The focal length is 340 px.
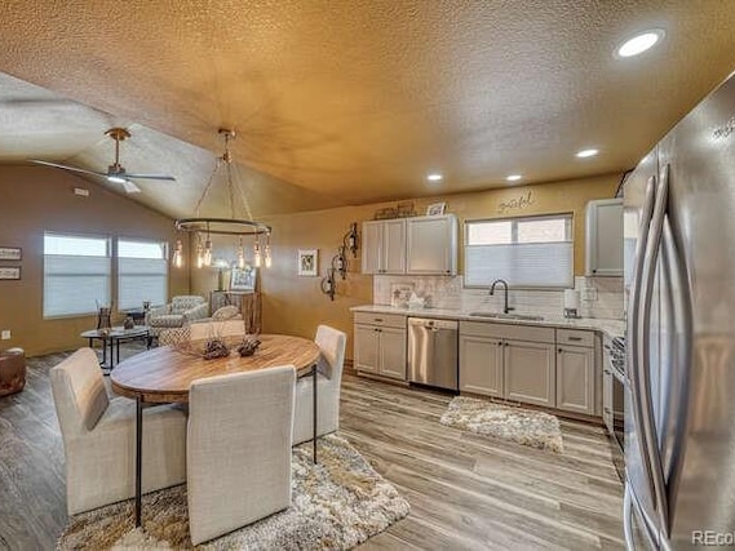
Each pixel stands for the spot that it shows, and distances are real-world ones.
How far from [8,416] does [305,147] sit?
3817mm

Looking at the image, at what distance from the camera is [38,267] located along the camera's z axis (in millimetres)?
5708

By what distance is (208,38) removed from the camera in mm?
1562

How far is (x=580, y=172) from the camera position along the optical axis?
343 cm

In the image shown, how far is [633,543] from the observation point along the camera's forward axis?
1070 mm

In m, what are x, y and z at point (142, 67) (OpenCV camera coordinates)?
(-1.19, -1.10, 1.81)

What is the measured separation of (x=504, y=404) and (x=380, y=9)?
3507 mm

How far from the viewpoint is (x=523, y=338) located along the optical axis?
333 cm

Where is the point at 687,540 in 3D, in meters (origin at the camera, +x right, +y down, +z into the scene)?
(0.71, 0.59, 0.72)

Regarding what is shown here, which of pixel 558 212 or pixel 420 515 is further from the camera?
pixel 558 212

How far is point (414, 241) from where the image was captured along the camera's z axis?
4389mm

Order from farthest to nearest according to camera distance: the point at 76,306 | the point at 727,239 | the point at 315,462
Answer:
1. the point at 76,306
2. the point at 315,462
3. the point at 727,239

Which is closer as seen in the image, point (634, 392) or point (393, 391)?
point (634, 392)

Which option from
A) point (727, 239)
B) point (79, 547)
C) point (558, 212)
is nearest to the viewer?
point (727, 239)

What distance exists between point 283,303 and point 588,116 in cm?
536

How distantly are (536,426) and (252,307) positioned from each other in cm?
507

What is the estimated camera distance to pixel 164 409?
2.19 meters

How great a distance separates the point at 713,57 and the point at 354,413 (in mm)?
3561

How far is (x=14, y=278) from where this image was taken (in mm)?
5442

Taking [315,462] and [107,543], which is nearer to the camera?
[107,543]

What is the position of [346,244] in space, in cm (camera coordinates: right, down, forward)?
(-32, -50, 543)

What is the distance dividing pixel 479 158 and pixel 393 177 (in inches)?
40.0

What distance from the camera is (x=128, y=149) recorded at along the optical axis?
196 inches
